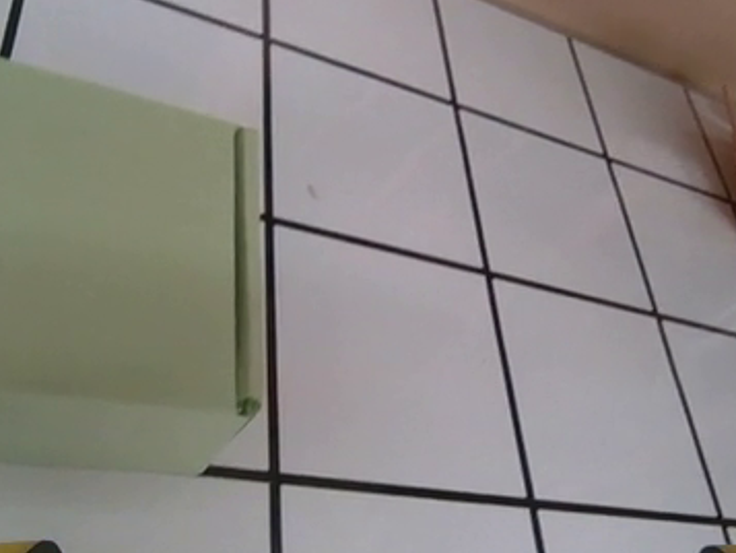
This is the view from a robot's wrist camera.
camera distance: the point at (254, 488) less than the point at (656, 512)? Reply YES or NO. Answer: YES
What's farther from the viewpoint: the point at (370, 298) or the point at (685, 157)? Answer: the point at (685, 157)
the depth at the point at (446, 411) in millimeters? No need to be exact. Answer: 297 mm
How far back from the lens is the point at (683, 535) in millimeters? No need to be exact. Answer: 321 mm
